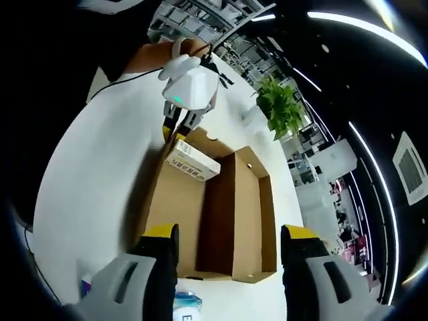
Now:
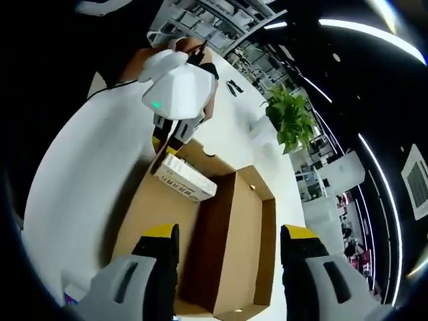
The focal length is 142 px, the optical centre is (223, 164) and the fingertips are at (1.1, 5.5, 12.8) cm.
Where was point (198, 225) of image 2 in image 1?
[206, 202]
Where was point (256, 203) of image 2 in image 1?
[254, 181]
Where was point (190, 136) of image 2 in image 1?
[198, 124]
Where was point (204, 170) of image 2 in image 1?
[209, 153]
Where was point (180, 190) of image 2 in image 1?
[189, 172]
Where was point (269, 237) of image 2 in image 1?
[268, 210]
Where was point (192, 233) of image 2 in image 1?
[201, 207]
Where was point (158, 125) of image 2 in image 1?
[168, 115]
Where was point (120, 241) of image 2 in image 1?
[142, 222]
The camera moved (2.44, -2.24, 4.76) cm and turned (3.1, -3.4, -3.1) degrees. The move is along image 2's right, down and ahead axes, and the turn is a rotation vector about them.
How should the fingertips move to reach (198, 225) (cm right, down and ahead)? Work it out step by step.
Match in image 1: (206, 202)
Lens distortion: too large to triangulate
Depth ≈ 27.8 cm
Right of the camera ≈ -5.3 cm
Down from the camera ≈ 13.1 cm
Offset = (right, down, depth) - fingertips = (-5.3, 13.1, 27.8) - (1.1, 5.5, 12.8) = (-6.4, 7.6, 15.0) cm
Between the fingers? no
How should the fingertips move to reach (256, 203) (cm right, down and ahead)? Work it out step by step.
Match in image 1: (254, 181)
Lens distortion: too large to triangulate
Depth ≈ 35.0 cm
Right of the camera ≈ 8.5 cm
Down from the camera ≈ 10.3 cm
Offset = (right, down, depth) - fingertips = (8.5, 10.3, 35.0) - (1.1, 5.5, 12.8) = (7.4, 4.8, 22.2) cm
Between the fingers? no
